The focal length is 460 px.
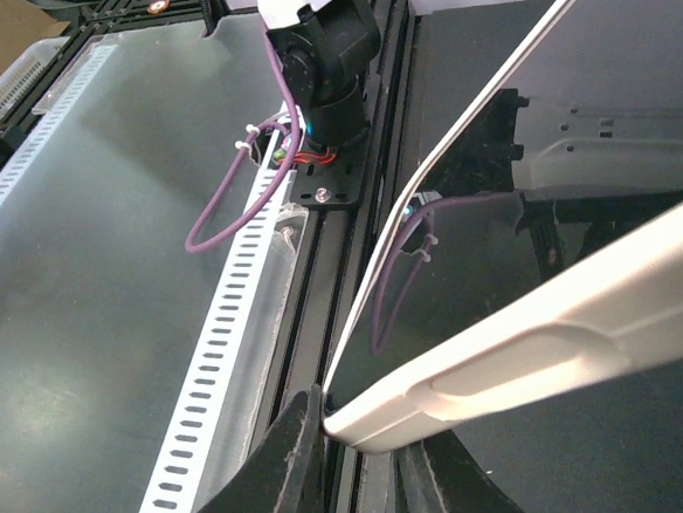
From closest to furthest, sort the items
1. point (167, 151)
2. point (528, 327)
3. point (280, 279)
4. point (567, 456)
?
point (528, 327)
point (567, 456)
point (280, 279)
point (167, 151)

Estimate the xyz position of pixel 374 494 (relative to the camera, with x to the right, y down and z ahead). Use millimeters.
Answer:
(22, 155, 297)

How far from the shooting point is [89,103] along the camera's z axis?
662 mm

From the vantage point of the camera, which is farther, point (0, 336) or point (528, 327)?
point (0, 336)

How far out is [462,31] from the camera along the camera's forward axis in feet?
1.88

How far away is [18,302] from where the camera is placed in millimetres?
465

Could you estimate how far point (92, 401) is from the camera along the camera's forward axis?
1.248 feet

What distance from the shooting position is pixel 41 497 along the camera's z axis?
34.3cm

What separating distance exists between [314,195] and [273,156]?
0.09 m

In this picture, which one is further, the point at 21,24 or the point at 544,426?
the point at 21,24

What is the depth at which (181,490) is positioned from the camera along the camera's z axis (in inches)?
12.73

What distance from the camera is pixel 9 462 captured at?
1.199ft

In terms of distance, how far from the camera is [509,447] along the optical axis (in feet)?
0.97

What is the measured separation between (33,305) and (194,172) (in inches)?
8.34

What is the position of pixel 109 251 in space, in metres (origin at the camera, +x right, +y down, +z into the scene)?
(-0.243, -0.006, 0.478)

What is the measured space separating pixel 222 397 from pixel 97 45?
69.7cm

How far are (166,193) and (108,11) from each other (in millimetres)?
562

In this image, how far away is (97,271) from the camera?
1.526 feet

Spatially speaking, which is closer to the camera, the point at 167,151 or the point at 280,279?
the point at 280,279

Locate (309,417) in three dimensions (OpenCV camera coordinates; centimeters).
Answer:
(-0.5, 2.7, 7.8)

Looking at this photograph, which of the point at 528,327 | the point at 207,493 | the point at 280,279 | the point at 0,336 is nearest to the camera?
the point at 528,327

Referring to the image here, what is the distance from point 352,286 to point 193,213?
0.20 metres

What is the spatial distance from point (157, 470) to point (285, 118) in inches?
15.08
